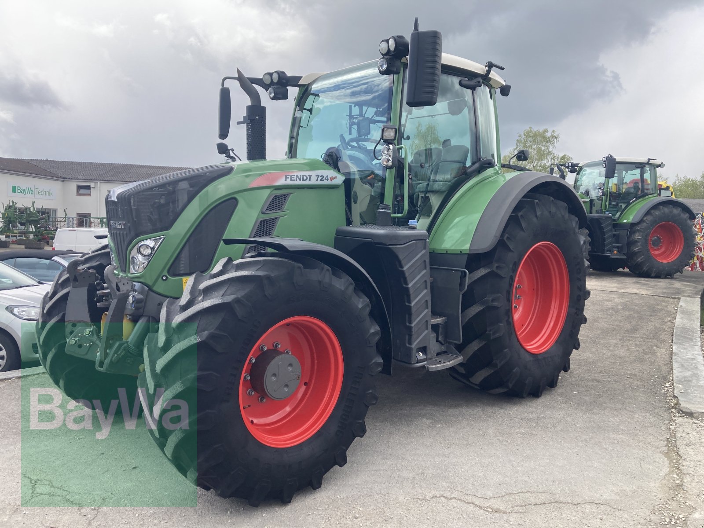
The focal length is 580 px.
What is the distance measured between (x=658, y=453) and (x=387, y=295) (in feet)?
6.40

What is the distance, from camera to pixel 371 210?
13.3 ft

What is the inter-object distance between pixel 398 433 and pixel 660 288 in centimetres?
929

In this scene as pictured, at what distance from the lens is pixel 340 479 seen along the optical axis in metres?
3.21

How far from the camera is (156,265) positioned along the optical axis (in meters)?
3.30

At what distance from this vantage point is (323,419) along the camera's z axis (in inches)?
125

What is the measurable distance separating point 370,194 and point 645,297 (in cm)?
779

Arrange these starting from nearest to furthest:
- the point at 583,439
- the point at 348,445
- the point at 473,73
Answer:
the point at 348,445 → the point at 583,439 → the point at 473,73

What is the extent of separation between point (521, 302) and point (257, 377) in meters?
2.66

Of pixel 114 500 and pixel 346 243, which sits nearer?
pixel 114 500

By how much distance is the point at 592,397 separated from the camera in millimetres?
4648

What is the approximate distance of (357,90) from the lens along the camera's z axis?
4.20m

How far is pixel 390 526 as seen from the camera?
8.99 ft

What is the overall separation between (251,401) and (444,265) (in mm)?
1742

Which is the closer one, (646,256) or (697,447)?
(697,447)

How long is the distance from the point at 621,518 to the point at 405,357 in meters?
1.44

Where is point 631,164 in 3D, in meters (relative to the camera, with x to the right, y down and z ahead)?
(6.72, -2.39, 13.83)

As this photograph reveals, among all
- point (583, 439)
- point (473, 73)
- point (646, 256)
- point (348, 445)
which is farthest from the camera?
point (646, 256)

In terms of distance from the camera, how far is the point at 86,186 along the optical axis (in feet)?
152

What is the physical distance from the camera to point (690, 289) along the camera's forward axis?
1115 centimetres

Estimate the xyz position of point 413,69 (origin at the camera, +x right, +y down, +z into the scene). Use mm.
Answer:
(351, -1106, 3268)

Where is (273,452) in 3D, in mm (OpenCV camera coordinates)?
(-400, 958, 2916)

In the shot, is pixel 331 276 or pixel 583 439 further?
pixel 583 439
